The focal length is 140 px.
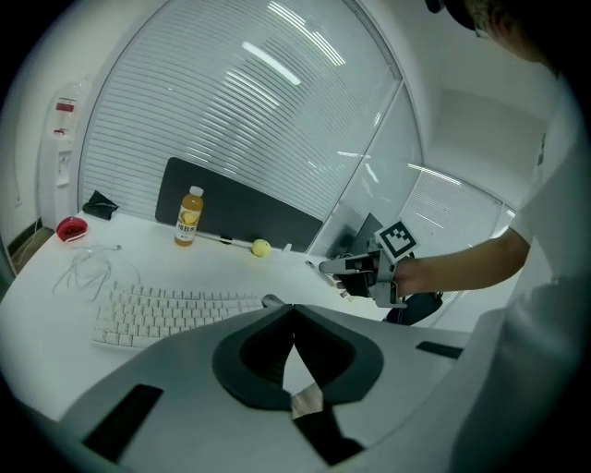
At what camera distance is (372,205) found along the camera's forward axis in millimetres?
999

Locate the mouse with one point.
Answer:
(271, 301)

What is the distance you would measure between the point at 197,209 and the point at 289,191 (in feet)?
1.219

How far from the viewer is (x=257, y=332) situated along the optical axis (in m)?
0.064

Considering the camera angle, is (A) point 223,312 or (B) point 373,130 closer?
(A) point 223,312

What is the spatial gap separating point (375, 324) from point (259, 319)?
6.9 cm

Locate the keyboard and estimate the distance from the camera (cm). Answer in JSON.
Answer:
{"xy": [174, 315], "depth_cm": 18.5}

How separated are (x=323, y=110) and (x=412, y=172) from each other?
4.310 ft

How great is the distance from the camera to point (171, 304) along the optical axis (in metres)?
0.197

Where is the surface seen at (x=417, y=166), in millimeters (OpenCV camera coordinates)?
(1384, -789, 1164)

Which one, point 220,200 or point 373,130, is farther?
point 373,130

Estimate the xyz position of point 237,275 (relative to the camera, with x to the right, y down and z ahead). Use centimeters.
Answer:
(-17.2, 11.8, 39.7)

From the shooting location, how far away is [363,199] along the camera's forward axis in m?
0.891

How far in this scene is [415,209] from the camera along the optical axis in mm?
1313

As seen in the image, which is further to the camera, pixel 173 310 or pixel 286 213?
pixel 286 213

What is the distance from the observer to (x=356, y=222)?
3.227 feet

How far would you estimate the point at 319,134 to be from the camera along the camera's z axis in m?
0.515

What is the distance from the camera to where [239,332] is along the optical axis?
61 millimetres

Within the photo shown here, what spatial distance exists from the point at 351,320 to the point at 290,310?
1.70 inches
